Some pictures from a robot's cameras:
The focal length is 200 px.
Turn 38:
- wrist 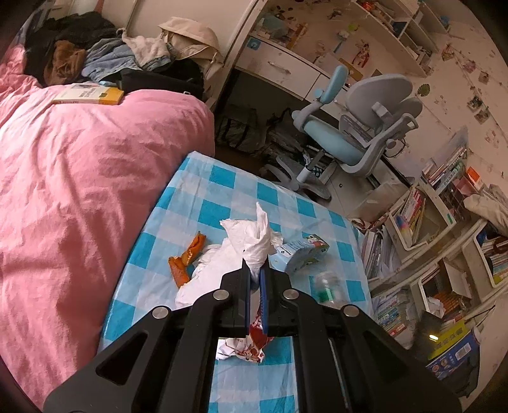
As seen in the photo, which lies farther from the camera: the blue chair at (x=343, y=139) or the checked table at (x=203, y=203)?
the blue chair
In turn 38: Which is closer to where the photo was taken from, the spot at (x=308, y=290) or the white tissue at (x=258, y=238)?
the white tissue at (x=258, y=238)
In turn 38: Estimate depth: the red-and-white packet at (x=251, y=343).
roughly 7.5 inches
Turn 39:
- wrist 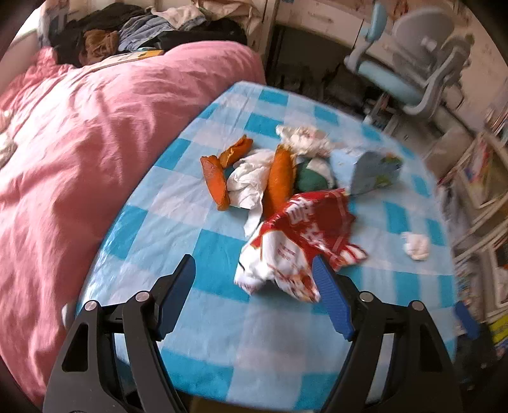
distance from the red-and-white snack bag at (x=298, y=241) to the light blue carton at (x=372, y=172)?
roughly 6.0 inches
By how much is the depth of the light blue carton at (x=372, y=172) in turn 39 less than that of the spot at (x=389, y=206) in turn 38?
25.2 inches
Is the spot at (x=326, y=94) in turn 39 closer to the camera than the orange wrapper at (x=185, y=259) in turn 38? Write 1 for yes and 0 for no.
0
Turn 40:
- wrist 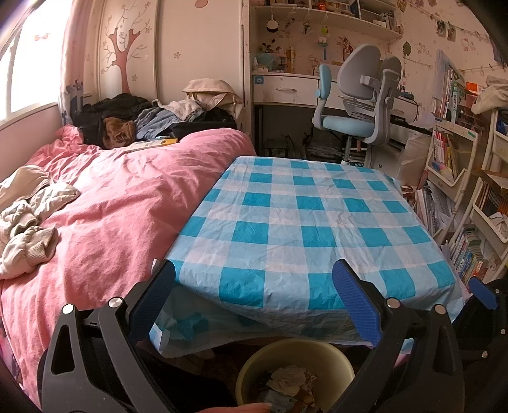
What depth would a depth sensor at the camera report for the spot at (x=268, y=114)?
roughly 62.1 inches
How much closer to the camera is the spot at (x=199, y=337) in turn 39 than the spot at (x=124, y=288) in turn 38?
2.8 inches
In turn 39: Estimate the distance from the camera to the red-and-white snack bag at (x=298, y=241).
roughly 6.1 inches
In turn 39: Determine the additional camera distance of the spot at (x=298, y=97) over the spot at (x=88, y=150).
roughly 8.4 inches
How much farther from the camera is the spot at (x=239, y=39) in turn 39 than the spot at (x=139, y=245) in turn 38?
12.0 inches
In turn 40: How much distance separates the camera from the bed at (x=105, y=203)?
roughly 12.1 inches
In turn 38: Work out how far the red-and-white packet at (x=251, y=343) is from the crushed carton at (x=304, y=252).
roughly 6.8 inches
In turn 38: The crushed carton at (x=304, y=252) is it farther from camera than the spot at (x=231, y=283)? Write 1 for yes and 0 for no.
1
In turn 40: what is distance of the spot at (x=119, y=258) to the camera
roughly 8.9 inches
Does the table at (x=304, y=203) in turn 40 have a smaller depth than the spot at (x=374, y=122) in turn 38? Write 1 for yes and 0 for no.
1
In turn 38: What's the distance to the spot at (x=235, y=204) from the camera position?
roughly 15.2 inches
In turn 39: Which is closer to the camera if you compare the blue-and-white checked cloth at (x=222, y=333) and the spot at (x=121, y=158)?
the blue-and-white checked cloth at (x=222, y=333)
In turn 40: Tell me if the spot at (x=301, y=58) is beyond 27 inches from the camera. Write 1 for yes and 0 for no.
1
